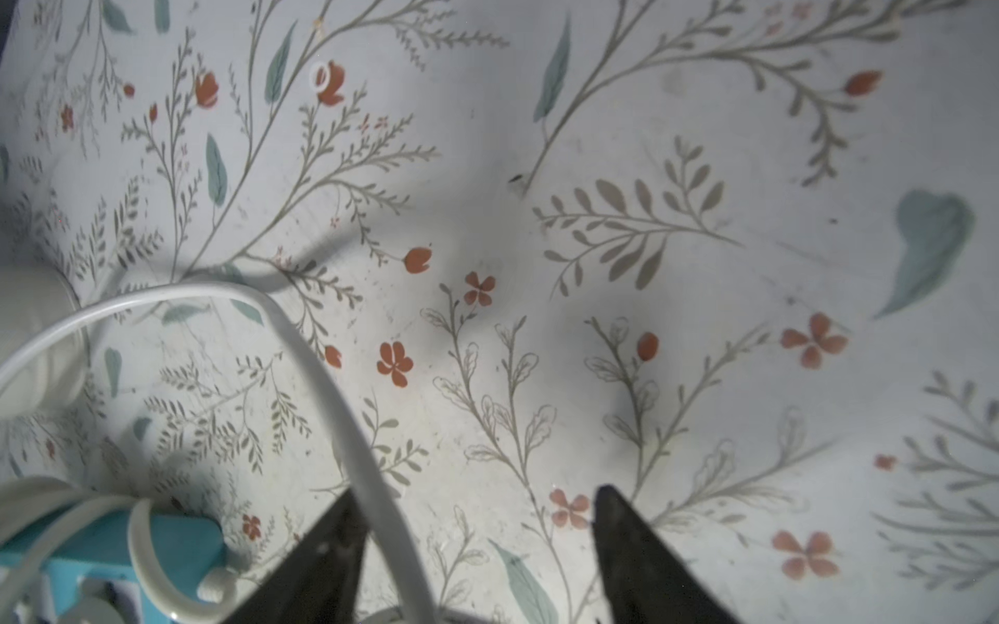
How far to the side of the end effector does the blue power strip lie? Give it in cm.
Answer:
18.4 to the left
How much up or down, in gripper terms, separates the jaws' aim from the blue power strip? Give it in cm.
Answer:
8.3 down
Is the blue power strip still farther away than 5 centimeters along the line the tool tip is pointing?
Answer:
no
